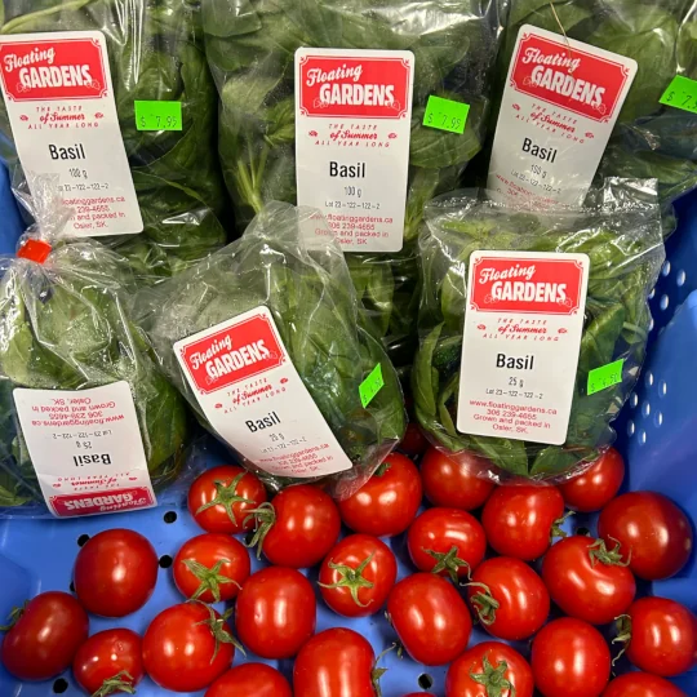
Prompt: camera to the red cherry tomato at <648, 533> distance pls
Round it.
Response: ~55 centimeters

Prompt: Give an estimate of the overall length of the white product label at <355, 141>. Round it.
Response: ~10 centimeters

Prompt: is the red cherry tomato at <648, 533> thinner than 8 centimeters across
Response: yes

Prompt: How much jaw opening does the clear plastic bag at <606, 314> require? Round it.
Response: ~12 centimeters

